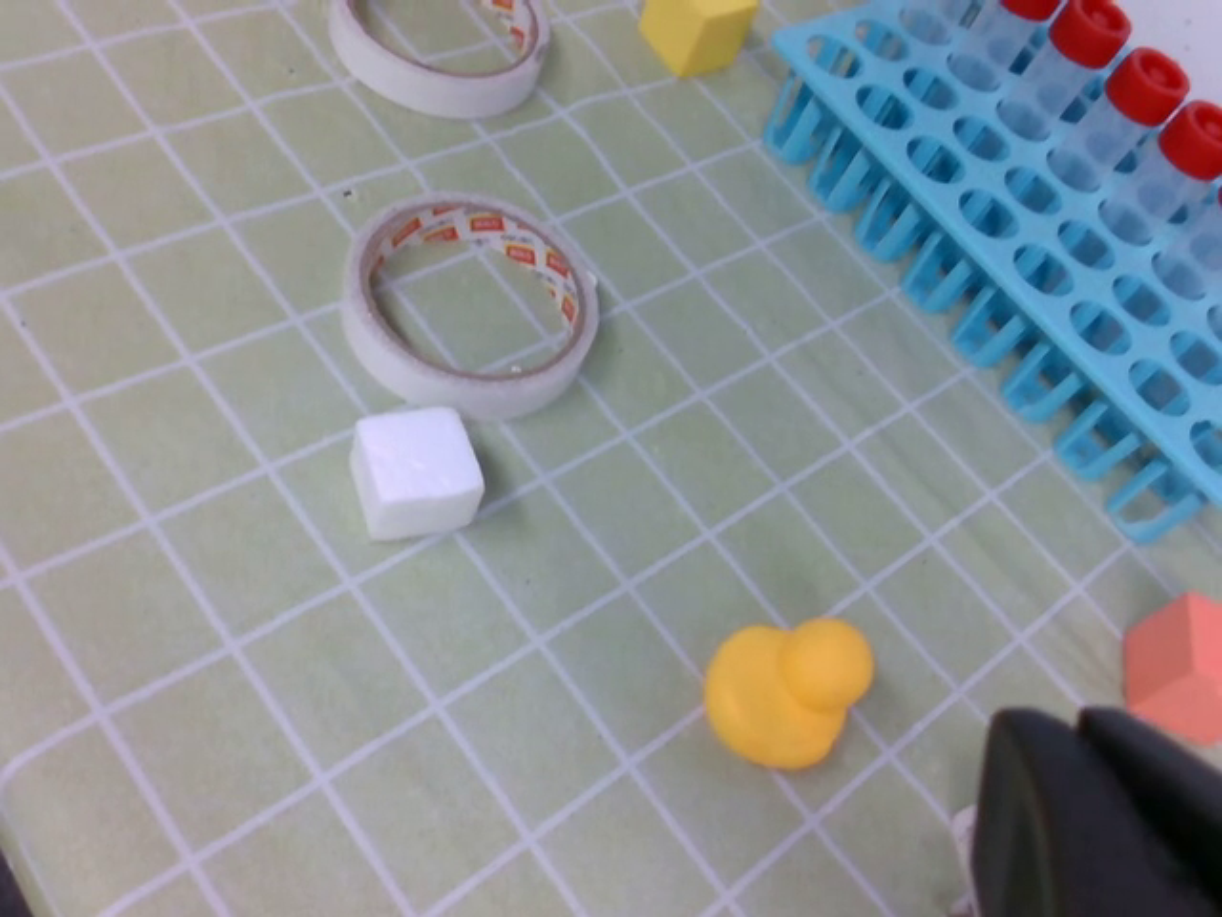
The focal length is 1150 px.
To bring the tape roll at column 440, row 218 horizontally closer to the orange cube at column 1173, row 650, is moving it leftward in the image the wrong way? yes
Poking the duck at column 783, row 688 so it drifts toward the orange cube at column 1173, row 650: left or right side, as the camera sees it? left
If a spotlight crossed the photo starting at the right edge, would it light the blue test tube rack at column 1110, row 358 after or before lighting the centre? before
